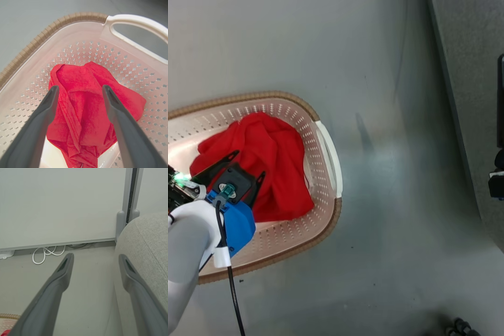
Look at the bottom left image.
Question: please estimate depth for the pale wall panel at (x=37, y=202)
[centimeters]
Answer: 54.5

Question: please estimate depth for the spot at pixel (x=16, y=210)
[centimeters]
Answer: 56.6

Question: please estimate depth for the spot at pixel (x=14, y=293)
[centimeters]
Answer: 56.2

